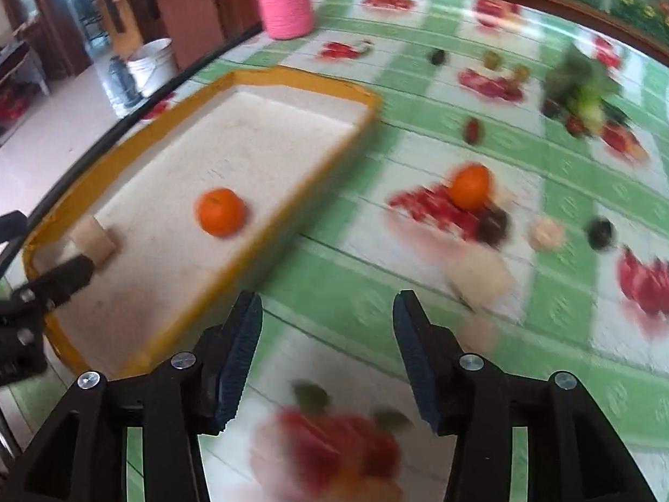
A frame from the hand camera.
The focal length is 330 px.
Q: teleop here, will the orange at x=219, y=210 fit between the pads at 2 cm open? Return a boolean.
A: False
